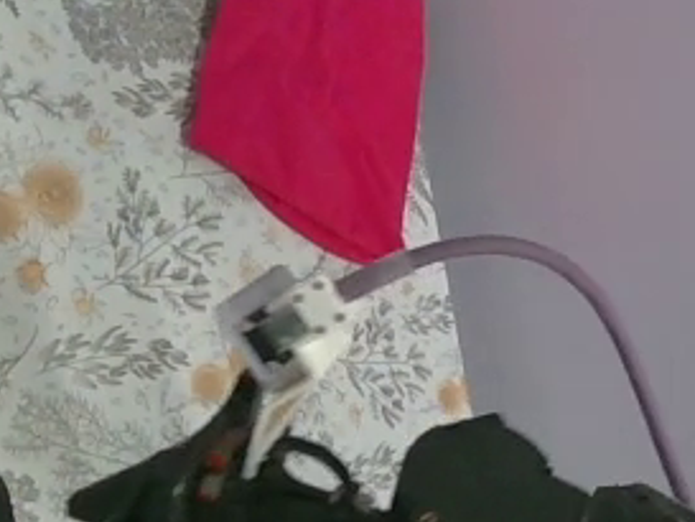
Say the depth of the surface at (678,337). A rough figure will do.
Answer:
31 inches
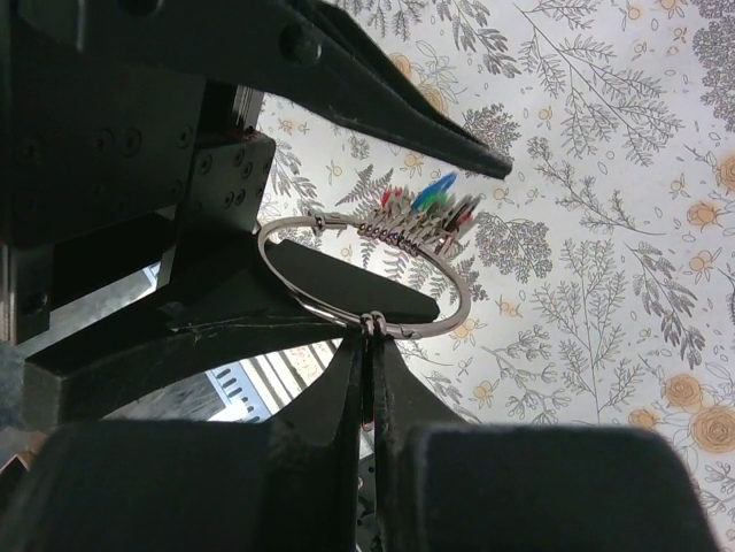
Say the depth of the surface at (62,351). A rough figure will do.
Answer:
4 inches
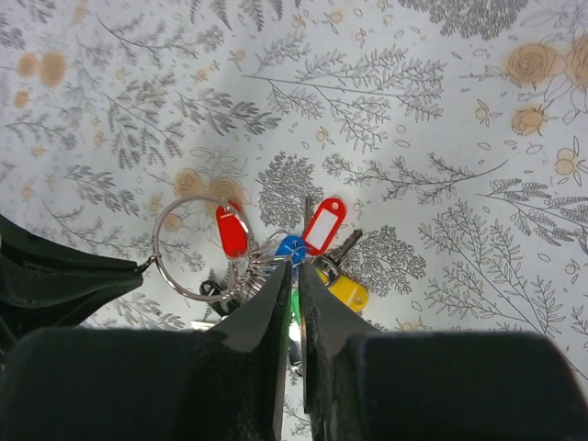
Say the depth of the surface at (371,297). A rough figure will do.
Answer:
11 inches
